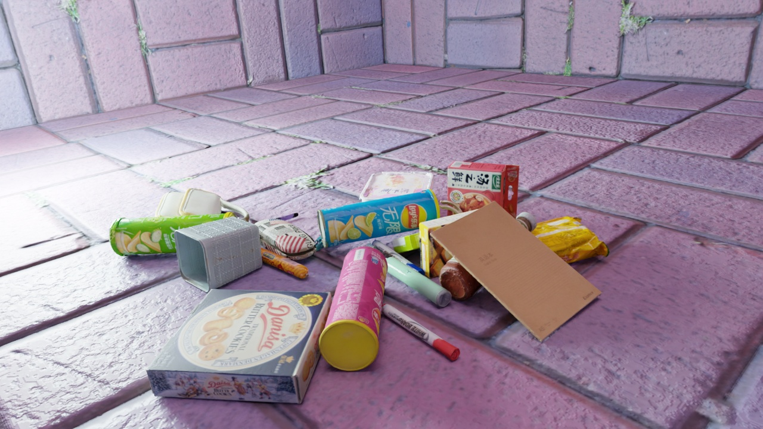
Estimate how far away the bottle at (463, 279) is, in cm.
84.1
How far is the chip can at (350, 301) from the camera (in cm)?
74.3
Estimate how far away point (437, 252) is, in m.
0.864
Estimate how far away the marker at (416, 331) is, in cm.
72.0
